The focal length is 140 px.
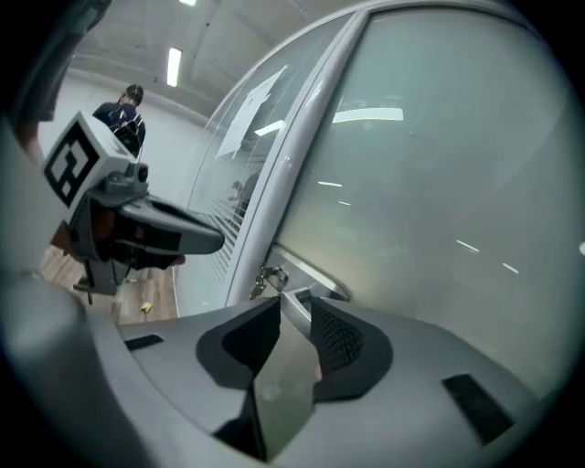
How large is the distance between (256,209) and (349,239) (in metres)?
0.18

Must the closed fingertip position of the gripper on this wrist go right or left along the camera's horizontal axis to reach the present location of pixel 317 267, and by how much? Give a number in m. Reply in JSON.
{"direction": "right", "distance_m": 0.046}

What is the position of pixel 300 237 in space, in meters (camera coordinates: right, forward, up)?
(0.013, 0.243, -0.012)

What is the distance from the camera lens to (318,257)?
0.21 metres

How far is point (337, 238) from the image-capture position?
19.9cm

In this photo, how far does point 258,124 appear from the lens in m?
0.39

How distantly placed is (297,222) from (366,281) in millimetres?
148

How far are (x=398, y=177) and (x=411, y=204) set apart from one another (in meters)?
0.04

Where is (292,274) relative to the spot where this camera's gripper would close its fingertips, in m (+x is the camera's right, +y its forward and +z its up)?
(0.006, 0.124, -0.023)

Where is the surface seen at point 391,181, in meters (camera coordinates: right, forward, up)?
(0.134, 0.159, 0.067)

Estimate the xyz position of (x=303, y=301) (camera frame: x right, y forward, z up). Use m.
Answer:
(0.017, 0.195, -0.107)

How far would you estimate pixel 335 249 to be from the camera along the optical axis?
19.9 centimetres

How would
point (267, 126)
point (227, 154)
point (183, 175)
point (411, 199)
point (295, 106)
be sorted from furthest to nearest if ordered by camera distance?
point (183, 175), point (227, 154), point (267, 126), point (295, 106), point (411, 199)

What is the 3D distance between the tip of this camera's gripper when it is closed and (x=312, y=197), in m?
0.18

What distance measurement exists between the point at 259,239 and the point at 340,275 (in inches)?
6.24

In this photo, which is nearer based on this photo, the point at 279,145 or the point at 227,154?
the point at 279,145

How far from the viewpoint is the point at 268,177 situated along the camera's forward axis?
10.21 inches

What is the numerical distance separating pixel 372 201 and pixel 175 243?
257 mm

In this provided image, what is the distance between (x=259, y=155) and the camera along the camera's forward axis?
0.36m

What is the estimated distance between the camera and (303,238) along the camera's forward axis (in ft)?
0.78

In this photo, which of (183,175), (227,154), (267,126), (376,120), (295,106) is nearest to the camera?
(376,120)

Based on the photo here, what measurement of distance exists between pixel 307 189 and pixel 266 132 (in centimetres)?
26.1

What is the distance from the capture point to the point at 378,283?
15.2 cm

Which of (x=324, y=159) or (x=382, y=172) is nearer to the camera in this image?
(x=382, y=172)

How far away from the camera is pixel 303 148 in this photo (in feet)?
0.80

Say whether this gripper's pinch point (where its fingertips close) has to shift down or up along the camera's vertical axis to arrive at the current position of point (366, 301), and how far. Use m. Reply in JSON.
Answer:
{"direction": "down", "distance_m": 0.040}
